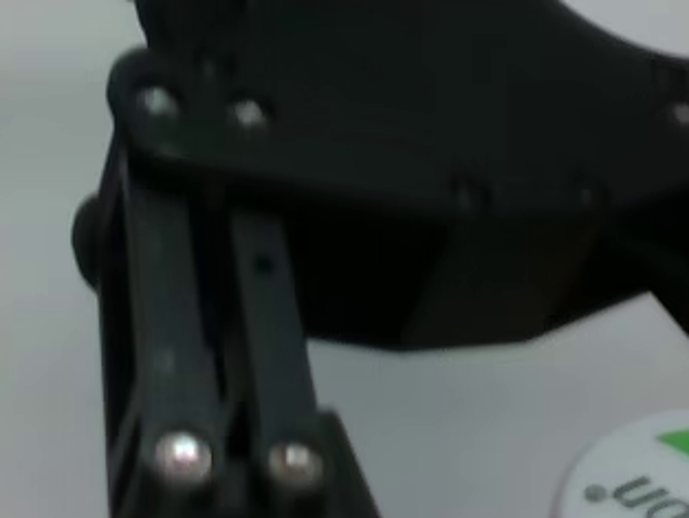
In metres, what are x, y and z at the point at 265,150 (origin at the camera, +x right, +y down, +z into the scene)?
(-0.009, -0.013, 0.157)

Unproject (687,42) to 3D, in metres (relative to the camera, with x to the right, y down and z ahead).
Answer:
(0.151, -0.095, 0.588)

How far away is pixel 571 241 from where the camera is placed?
0.171 m

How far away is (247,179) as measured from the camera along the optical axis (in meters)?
0.154

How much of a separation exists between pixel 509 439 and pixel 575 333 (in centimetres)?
5.4

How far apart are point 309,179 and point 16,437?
10.51 inches

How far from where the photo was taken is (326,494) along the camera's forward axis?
128 mm

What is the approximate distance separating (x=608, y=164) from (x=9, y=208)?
32.8 cm

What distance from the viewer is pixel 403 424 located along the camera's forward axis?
42.0cm

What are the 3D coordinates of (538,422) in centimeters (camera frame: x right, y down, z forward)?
(6.1, 5.1, 42.7)

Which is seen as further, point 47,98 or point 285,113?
point 47,98

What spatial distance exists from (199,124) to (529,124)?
0.148 feet

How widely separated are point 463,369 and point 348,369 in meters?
0.038

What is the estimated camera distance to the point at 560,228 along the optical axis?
16.7 centimetres

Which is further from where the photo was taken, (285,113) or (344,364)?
(344,364)

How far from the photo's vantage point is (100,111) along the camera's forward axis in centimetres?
50.8

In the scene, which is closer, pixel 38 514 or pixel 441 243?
pixel 441 243

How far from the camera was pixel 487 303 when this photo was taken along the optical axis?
0.577 ft

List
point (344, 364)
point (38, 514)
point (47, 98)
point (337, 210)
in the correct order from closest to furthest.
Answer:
point (337, 210) → point (38, 514) → point (344, 364) → point (47, 98)

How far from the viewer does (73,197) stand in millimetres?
473

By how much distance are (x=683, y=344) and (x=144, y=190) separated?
336 millimetres

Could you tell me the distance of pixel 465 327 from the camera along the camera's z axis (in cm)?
17.9

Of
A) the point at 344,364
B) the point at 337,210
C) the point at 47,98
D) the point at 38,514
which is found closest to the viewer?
the point at 337,210
